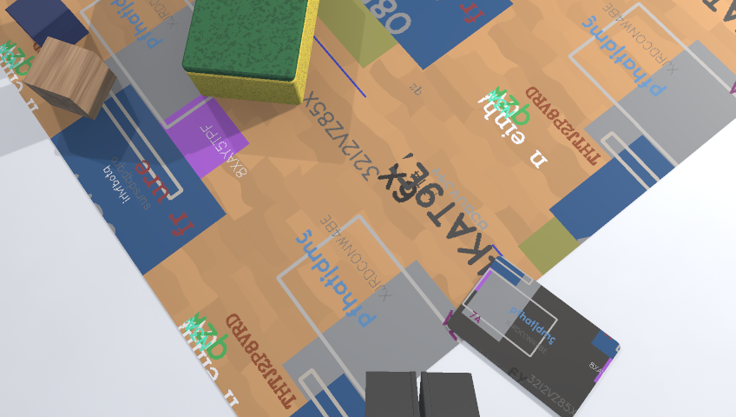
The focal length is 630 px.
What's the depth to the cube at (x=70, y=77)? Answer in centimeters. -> Close to 38.4 centimeters.
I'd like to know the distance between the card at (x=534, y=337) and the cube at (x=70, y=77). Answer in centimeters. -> roughly 31.9 centimeters
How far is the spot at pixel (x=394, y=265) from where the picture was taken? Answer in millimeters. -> Roughly 378 millimeters.
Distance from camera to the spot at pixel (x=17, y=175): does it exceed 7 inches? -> Yes
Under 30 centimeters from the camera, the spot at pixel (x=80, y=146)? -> No
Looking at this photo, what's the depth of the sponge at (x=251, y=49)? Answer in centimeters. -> 37.7 centimeters, roughly.
